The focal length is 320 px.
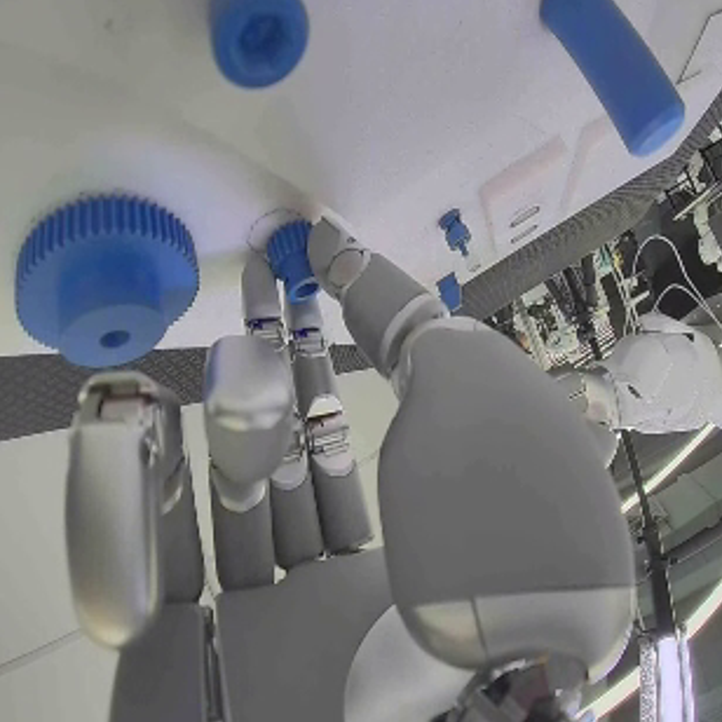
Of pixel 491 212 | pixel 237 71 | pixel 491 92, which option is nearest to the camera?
pixel 237 71

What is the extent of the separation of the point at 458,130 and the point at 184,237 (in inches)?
4.02

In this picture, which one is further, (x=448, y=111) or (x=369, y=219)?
(x=369, y=219)

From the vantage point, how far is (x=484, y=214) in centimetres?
18.8

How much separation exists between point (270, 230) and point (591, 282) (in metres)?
0.84

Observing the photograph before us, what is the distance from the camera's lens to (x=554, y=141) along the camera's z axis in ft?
0.43

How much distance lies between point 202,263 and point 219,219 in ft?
0.07

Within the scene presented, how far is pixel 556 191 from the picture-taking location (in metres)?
0.19

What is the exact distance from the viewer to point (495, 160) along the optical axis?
134mm

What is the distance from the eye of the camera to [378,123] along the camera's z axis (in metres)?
0.09

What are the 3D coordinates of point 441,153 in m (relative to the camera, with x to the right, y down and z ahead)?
(0.032, -0.068, 0.116)

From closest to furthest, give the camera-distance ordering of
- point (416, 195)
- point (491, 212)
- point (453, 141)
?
point (453, 141), point (416, 195), point (491, 212)

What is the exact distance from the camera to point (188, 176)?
0.250ft

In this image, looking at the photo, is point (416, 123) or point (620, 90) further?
point (416, 123)

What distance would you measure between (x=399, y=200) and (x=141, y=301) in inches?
4.31

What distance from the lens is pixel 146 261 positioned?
7.9 centimetres

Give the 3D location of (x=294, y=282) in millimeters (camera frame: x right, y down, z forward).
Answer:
(-25, -24, 118)

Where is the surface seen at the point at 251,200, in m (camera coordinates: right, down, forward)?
(-0.037, -0.043, 0.097)

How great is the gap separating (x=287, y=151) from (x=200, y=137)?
0.03m

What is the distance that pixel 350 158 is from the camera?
0.329ft

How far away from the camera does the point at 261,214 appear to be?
0.348 ft

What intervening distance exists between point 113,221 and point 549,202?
259mm
